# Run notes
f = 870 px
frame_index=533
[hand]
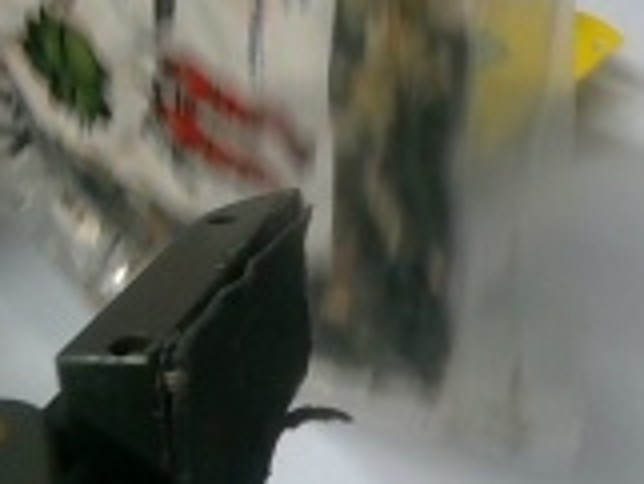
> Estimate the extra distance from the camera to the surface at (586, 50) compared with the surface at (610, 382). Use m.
Just about 0.08 m.
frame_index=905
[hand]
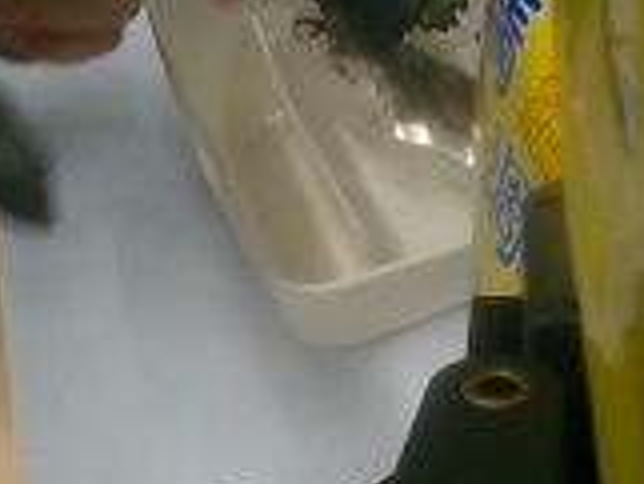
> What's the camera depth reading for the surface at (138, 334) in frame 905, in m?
Somewhere near 0.34 m.
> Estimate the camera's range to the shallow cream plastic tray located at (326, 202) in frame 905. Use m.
Maybe 0.36 m.
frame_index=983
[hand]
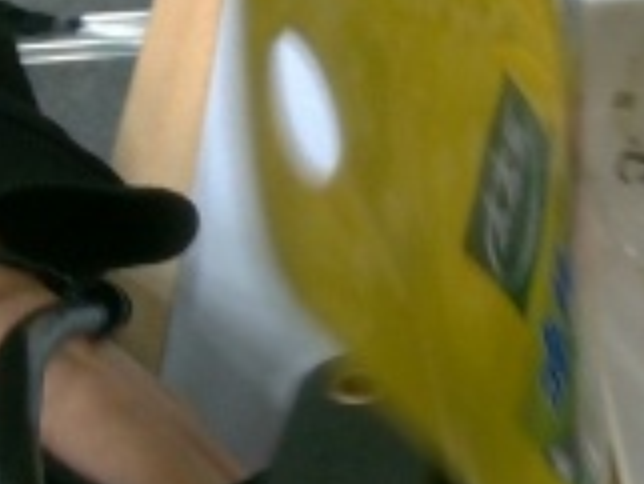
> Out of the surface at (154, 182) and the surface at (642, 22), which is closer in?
The surface at (642, 22) is closer.
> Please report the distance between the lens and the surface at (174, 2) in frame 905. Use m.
Around 0.33 m.
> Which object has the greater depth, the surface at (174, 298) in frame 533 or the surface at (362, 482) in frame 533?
The surface at (362, 482) in frame 533.
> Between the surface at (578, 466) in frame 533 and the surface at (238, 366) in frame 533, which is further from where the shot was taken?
The farther one is the surface at (578, 466) in frame 533.
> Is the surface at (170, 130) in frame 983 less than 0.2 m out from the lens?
nope
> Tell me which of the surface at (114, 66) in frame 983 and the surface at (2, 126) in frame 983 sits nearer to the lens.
I'd say the surface at (2, 126) in frame 983.
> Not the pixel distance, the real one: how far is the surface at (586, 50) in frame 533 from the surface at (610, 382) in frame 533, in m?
Roughly 0.15 m in a straight line.
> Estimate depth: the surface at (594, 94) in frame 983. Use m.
I'd estimate 0.20 m.
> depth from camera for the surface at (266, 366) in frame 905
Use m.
About 0.32 m.
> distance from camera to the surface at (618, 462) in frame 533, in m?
0.25 m, roughly.
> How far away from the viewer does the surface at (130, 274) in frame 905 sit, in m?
Roughly 0.36 m from the viewpoint.
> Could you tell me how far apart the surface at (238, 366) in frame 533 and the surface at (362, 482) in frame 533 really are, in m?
Best guess: 0.21 m.
